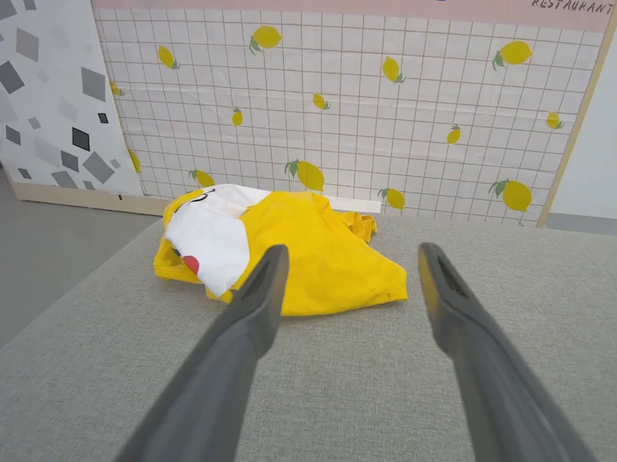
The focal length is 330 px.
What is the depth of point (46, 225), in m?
1.115
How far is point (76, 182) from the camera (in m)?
1.123
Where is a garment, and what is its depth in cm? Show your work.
Pixel: (314, 257)
Endpoints: (164, 227), (405, 275)
Size in the image = sqrt((405 - 164)^2 + (275 - 227)^2) = 246 px
True size ≈ 22.9 cm
Distance from the camera = focal length * true size / size in the image = 330 * 22.9 / 246 = 30.7 cm
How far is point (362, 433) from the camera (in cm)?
21.0
